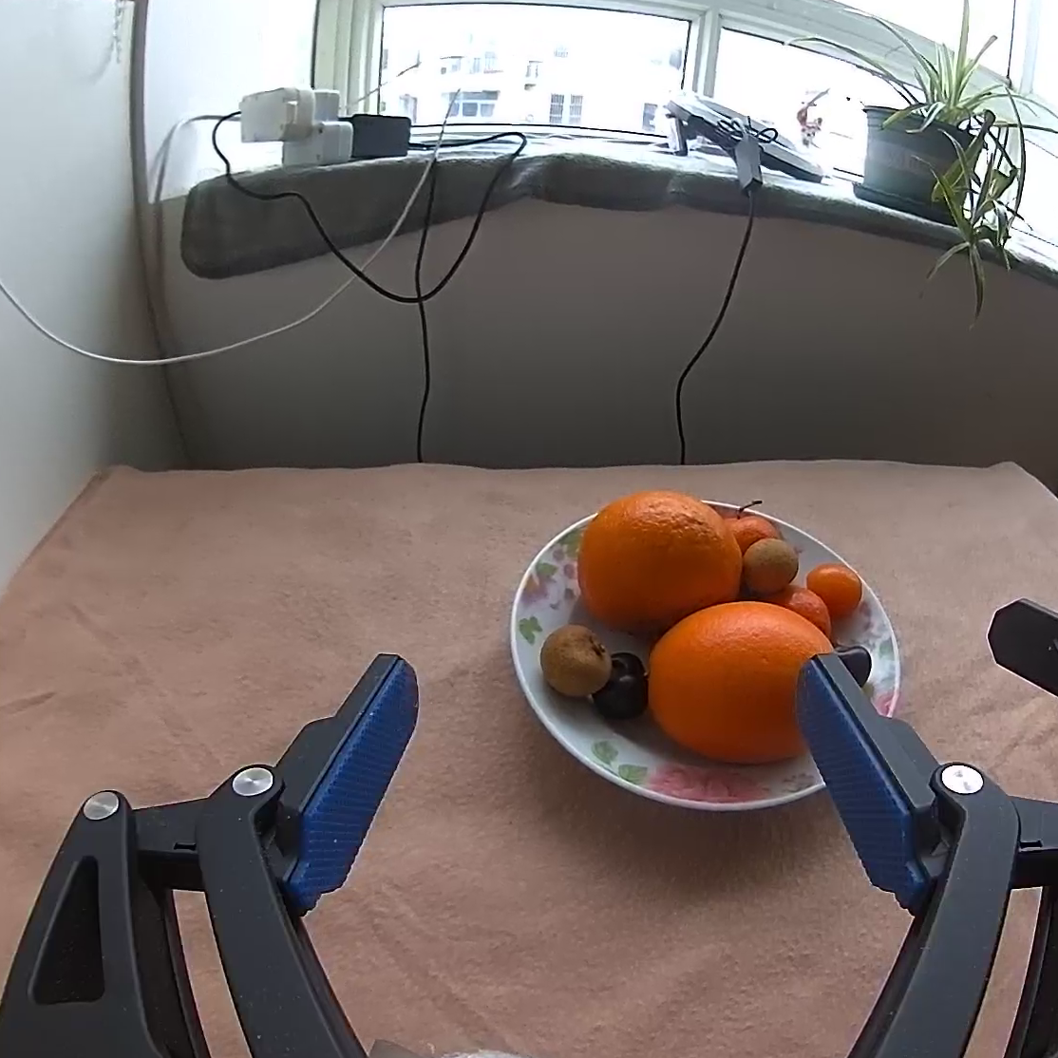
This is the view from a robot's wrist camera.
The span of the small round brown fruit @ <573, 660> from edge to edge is 0.025 m.
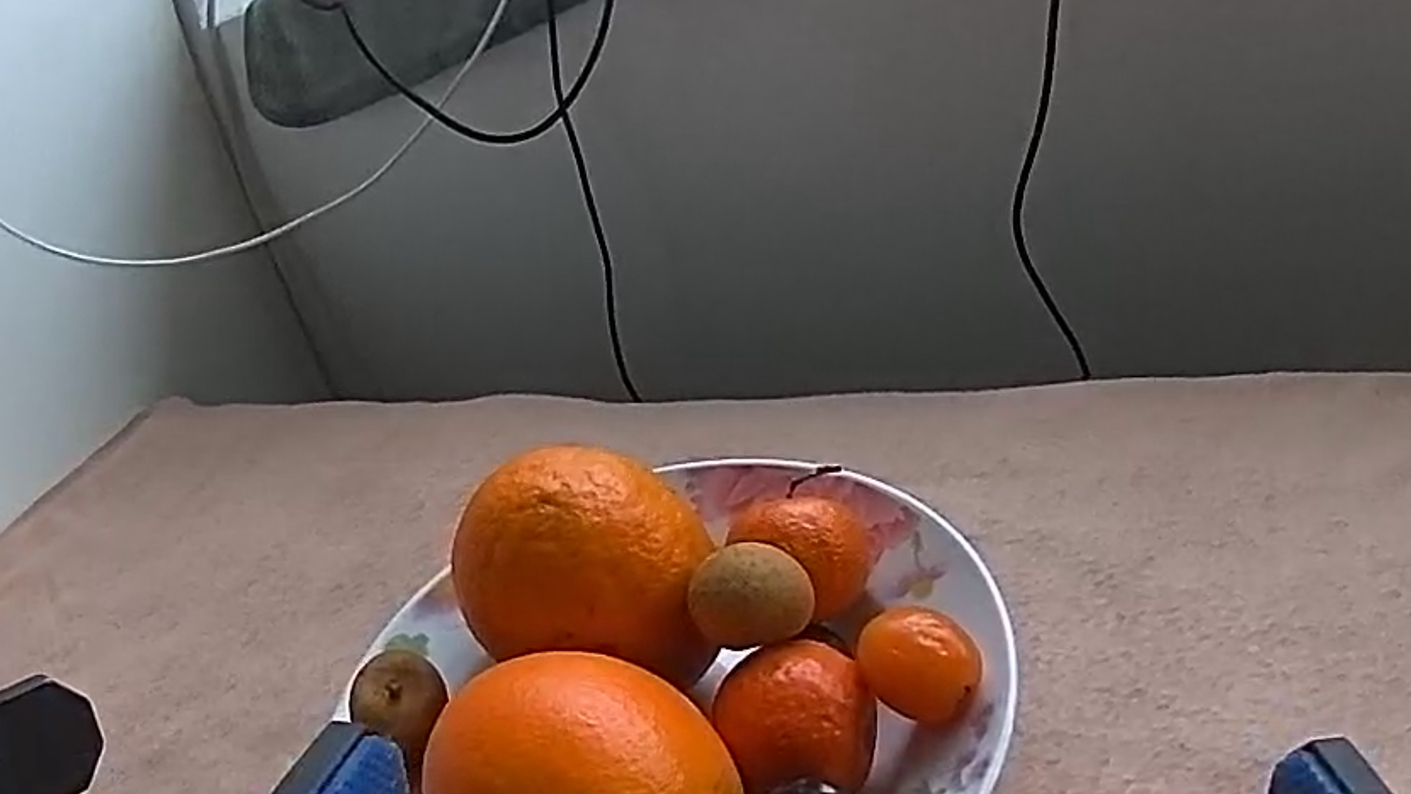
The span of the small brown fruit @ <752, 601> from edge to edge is 0.028 m.
